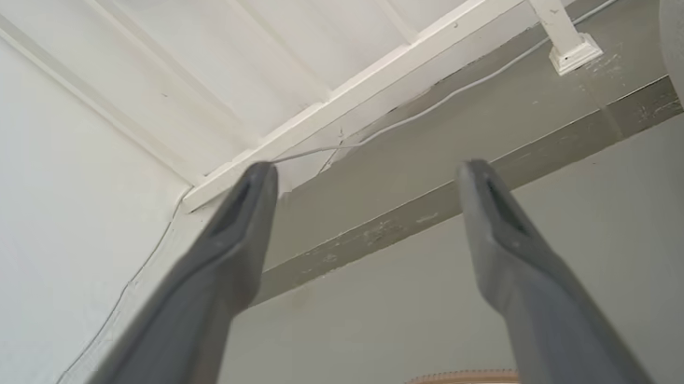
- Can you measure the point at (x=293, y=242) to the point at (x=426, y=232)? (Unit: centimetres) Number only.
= 29.9
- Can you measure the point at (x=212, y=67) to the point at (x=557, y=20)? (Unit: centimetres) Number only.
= 77.4
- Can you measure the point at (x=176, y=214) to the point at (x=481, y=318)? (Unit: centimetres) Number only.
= 71.8
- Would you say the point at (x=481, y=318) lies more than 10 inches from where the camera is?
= Yes
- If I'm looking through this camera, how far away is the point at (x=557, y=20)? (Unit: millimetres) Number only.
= 681
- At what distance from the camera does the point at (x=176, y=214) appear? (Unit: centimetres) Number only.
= 106.9
